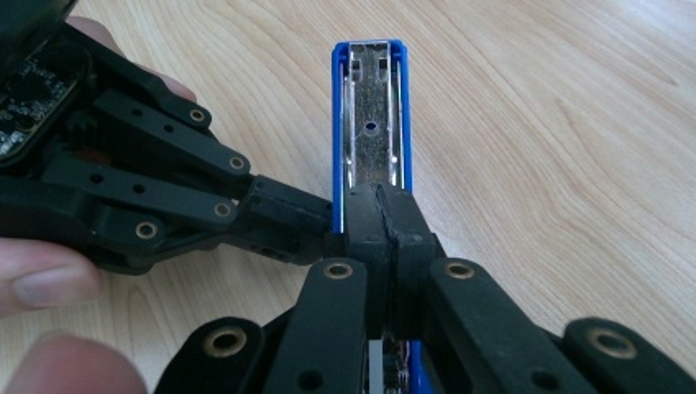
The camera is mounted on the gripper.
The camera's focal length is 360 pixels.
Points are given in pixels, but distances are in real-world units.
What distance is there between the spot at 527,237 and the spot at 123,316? 6.9 inches
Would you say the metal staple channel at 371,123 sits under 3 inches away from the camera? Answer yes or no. no
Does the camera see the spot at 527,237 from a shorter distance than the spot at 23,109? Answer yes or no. no
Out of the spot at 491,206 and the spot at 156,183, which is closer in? the spot at 156,183
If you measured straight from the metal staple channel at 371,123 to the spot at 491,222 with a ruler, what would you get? 3.5 inches
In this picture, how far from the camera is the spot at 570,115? 7.2 inches
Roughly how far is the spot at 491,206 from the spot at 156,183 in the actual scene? 5.3 inches
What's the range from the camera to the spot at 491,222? 6.2 inches
